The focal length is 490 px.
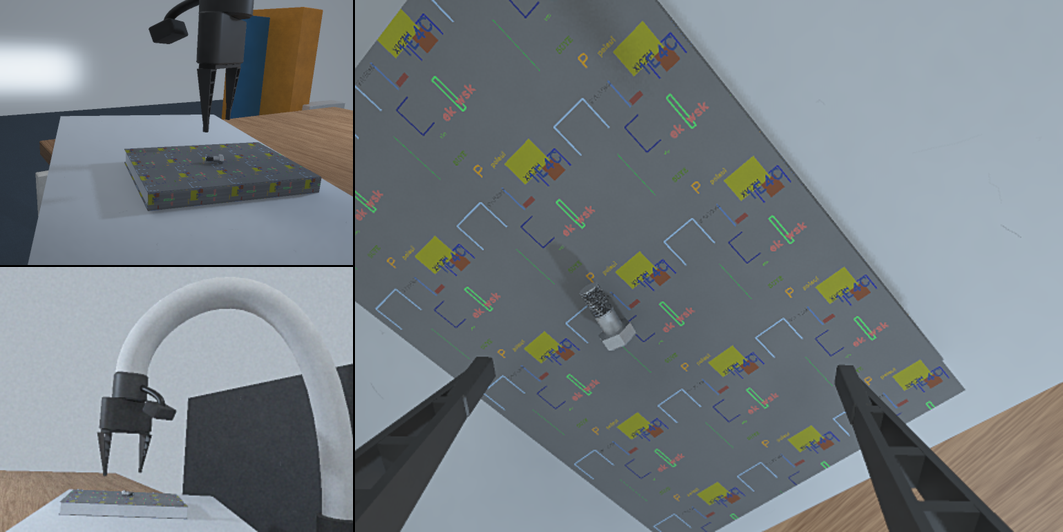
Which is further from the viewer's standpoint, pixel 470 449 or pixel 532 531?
pixel 532 531

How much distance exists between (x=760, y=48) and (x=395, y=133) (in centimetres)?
13.0

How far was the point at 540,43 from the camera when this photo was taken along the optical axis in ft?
0.51

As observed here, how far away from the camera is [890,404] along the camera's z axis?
0.683ft

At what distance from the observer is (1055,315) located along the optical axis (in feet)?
0.70

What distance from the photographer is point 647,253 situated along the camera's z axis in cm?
18.2

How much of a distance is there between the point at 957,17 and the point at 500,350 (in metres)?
0.21

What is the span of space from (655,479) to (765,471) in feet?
0.17

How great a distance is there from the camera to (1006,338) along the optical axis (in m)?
0.22

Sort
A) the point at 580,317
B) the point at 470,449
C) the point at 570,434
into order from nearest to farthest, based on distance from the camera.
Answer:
the point at 580,317, the point at 570,434, the point at 470,449

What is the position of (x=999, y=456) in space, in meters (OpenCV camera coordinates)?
(0.149, 0.098, 0.250)

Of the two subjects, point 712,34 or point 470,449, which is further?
point 470,449

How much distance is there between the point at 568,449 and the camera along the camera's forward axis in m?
0.22

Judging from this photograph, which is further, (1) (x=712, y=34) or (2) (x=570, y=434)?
(2) (x=570, y=434)

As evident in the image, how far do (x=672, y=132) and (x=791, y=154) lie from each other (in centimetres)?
5.1

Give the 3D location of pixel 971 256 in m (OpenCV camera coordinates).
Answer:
(0.110, -0.004, 0.205)

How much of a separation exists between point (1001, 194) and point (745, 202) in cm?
10.4

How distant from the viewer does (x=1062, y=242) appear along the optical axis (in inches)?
7.91

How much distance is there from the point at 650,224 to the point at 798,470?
13.5cm

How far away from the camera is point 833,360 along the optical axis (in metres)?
0.20

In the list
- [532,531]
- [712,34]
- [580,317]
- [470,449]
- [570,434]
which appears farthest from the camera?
[532,531]

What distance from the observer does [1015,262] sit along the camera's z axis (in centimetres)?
20.5

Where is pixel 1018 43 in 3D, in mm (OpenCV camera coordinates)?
(108, -78, 172)
